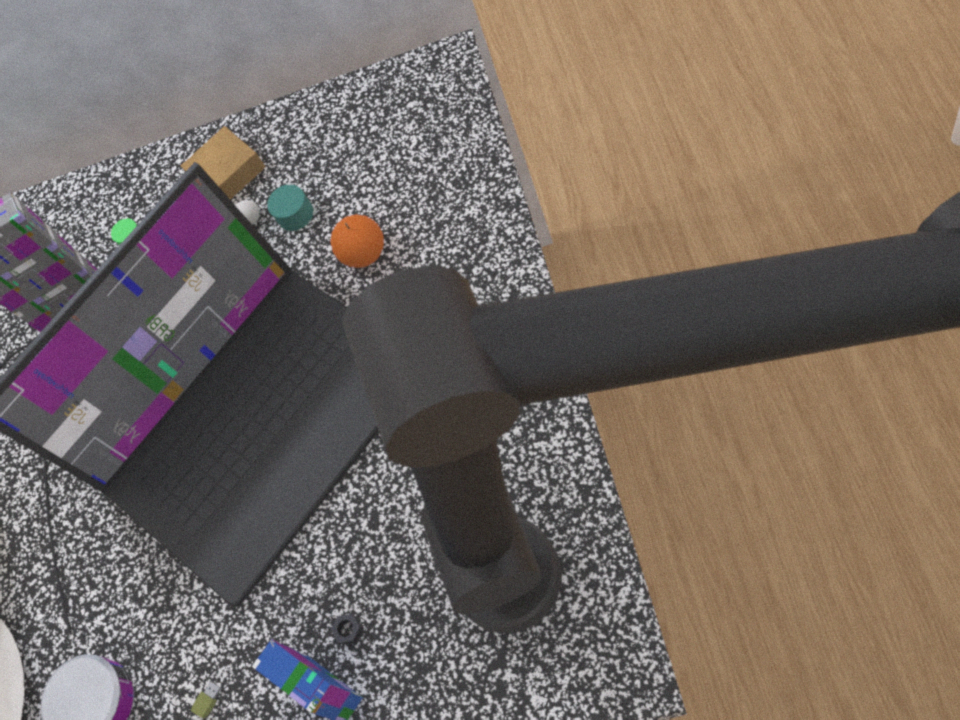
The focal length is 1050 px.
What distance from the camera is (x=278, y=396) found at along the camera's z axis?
1.137m

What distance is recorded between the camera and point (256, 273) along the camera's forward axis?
1.163 meters

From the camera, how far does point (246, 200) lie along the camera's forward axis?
4.089 feet

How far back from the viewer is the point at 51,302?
4.025ft

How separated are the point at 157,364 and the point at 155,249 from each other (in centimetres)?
13.4

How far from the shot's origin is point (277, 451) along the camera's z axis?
43.71 inches

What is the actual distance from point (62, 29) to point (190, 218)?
1.218ft

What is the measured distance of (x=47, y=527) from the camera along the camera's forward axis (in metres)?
1.152

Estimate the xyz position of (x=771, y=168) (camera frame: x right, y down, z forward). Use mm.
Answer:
(515, -338, 1854)

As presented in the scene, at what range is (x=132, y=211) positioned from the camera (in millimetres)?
1315

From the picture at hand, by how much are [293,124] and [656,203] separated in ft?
2.588

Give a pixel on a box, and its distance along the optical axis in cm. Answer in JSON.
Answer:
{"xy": [307, 682], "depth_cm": 92.0}

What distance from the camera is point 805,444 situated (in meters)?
1.635

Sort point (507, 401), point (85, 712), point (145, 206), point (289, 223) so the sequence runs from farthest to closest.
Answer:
1. point (145, 206)
2. point (289, 223)
3. point (85, 712)
4. point (507, 401)

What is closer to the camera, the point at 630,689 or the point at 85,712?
the point at 630,689

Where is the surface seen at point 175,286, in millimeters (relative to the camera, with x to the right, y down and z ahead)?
(-316, -76, 1089)

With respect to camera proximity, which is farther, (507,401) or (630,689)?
(630,689)

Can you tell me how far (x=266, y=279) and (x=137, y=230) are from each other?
18.2cm
